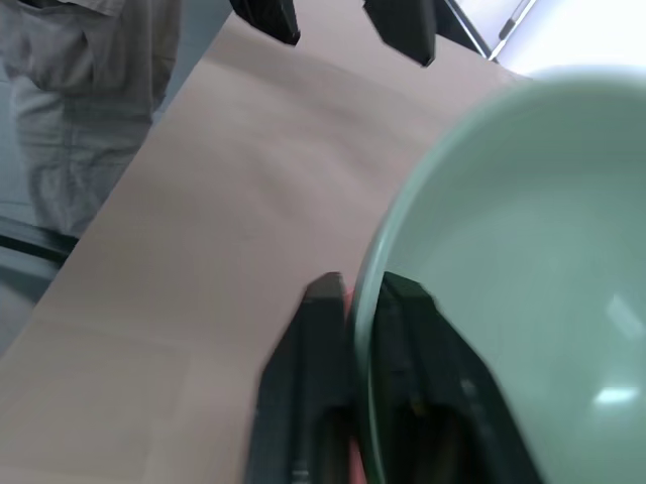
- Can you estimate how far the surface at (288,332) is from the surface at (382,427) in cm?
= 2.2
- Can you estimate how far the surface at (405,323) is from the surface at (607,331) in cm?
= 9.1
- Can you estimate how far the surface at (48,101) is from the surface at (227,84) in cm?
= 37.1
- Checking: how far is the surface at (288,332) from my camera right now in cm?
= 6.8
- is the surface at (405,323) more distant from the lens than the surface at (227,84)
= nope
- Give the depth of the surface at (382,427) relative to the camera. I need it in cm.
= 6.7
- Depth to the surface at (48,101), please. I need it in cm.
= 54.6
